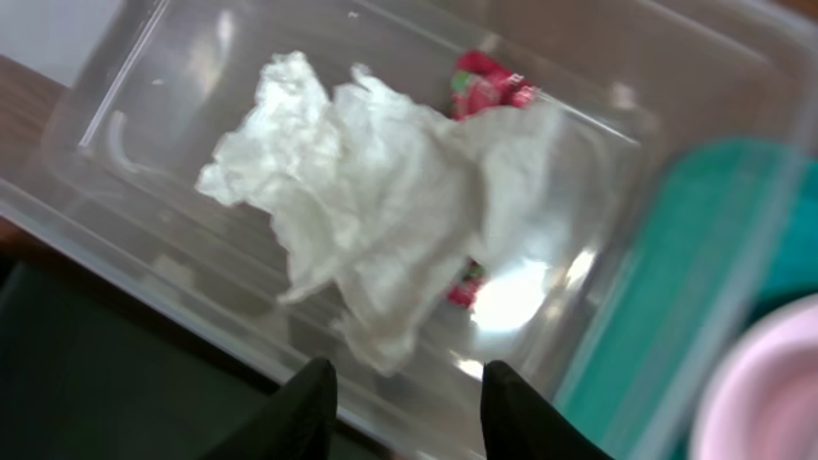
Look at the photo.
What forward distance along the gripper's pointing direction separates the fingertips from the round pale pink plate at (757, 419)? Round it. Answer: 0.08 m.
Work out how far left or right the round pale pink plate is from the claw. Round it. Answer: 0.18 m to the right.
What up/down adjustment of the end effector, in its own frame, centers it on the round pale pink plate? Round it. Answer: 0.11 m down.
